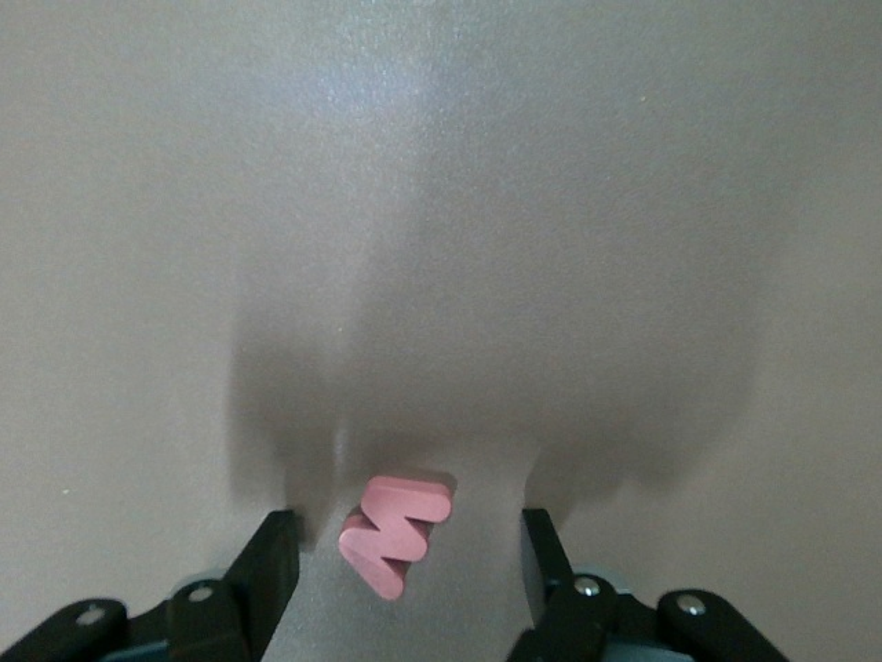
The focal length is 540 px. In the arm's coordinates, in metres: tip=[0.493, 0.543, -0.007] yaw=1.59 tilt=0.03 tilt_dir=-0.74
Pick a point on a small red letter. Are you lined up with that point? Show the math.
Small red letter: at (397, 531)
Spot straight below the gripper: (408, 527)
Gap right in the picture ≈ -0.003 m
Gap up in the picture ≈ 0.004 m
Picture right, in the arm's axes = (cos(yaw), sin(yaw)) = (cos(1.59), sin(1.59)) = (-0.019, 1.000)
Picture up, in the arm's axes = (-sin(yaw), cos(yaw)) = (-1.000, -0.019)
Move = gap right * picture right + gap up * picture up = -0.003 * (-0.019, 1.000) + 0.004 * (-1.000, -0.019) = (-0.004, -0.003) m
New position = tip + move = (0.493, 0.543) + (-0.004, -0.003) = (0.489, 0.540) m
Distance to move = sqrt((-0.004)^2 + (-0.003)^2) = 0.005 m
Lined up (within 0.02 m)? 0.005 < 0.02, so yes
